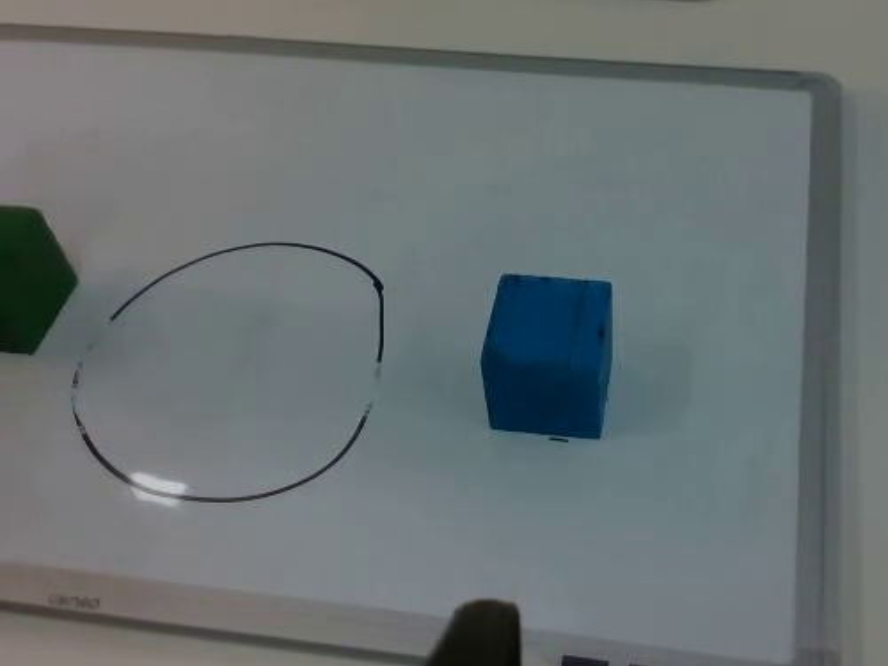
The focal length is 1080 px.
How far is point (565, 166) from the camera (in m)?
0.59
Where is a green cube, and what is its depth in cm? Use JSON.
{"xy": [38, 276], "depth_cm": 51.5}
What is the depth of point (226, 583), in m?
0.43
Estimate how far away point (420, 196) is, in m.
0.58
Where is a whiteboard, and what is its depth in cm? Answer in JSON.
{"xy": [451, 173], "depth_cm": 59.2}
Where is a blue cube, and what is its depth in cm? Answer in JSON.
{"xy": [546, 354], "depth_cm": 43.5}
